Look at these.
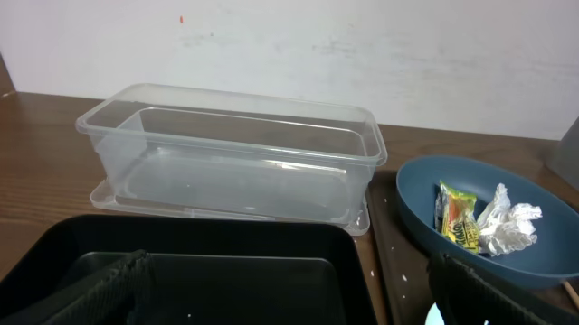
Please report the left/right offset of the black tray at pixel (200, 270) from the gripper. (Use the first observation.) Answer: Estimate: 8.5 centimetres left.
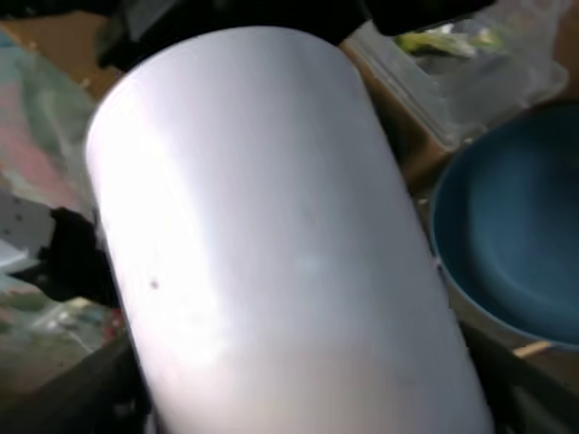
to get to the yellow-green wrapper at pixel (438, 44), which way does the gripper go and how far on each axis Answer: 15.6 centimetres right, 6.5 centimetres up and 38.8 centimetres forward.
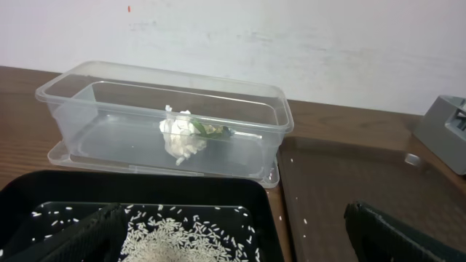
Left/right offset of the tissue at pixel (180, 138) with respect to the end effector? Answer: Should be 7.0 centimetres left.
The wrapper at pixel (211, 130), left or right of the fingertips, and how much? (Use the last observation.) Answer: Something like 2.9 centimetres left.
